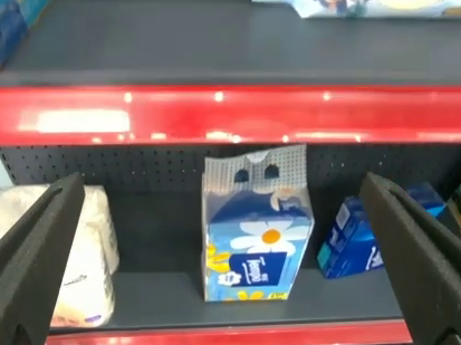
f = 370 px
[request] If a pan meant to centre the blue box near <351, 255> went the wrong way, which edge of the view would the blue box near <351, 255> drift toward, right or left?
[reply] right
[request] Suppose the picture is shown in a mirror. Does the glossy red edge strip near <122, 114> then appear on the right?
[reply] yes
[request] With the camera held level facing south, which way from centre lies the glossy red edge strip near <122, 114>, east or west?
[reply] east
